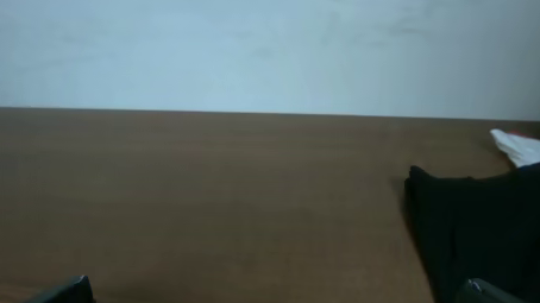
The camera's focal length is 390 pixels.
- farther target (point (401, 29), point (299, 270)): Point (401, 29).
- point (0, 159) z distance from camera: 20.4 inches.
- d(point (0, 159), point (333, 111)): 19.1 inches.
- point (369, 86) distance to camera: 23.8 inches.
